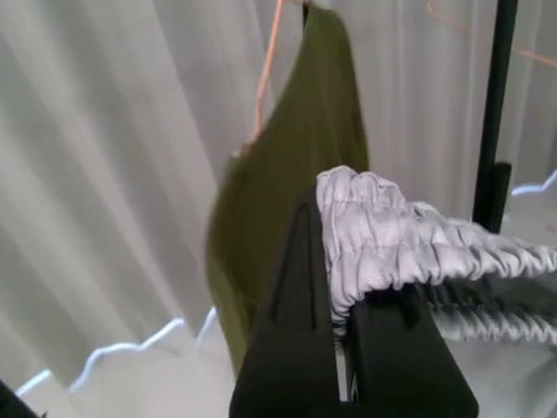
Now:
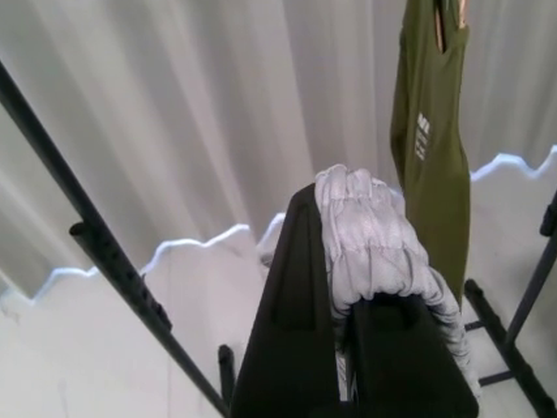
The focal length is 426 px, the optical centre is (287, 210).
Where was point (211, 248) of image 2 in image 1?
[147, 351]
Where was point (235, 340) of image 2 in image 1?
out of view
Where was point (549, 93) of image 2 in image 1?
[457, 156]
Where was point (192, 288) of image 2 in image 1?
[127, 399]
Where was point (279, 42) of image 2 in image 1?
[192, 138]
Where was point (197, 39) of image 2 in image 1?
[107, 143]
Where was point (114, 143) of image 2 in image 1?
[27, 254]
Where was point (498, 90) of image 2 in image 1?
[411, 159]
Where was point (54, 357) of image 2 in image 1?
out of view
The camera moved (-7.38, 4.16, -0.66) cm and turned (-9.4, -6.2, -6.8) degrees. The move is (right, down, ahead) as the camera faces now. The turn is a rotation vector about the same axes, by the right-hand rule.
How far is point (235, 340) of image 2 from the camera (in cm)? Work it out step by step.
Same point in image 1: out of view, so can't triangulate
Estimated depth ≈ 121.1 cm
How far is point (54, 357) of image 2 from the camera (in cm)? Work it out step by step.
Same point in image 1: out of view, so can't triangulate
Estimated depth ≈ 126.3 cm
